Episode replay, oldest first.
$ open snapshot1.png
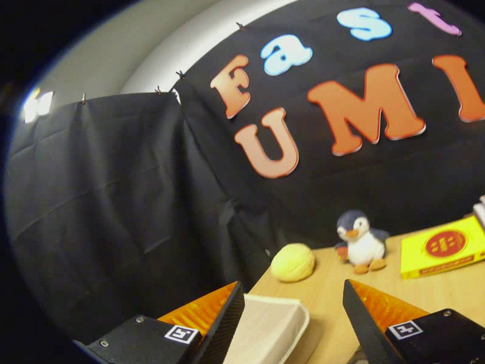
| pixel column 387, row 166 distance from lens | 22.1 in |
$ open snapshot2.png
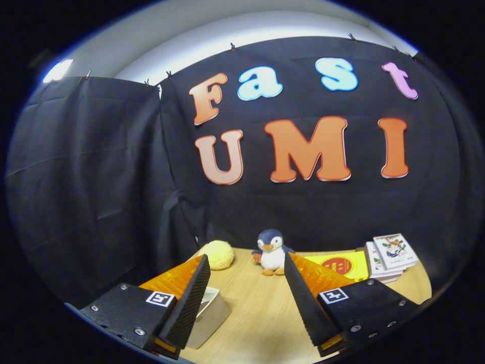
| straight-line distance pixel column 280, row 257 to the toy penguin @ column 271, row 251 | 1.6 in |
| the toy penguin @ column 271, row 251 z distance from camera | 22.9 in |
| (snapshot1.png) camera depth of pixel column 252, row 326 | 15.9 in |
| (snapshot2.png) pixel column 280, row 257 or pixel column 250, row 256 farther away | pixel column 250, row 256 |
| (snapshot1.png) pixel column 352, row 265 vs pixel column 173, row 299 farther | pixel column 173, row 299 |
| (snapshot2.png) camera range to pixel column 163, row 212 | 37.8 in |
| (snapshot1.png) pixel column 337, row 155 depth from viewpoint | 27.1 in |
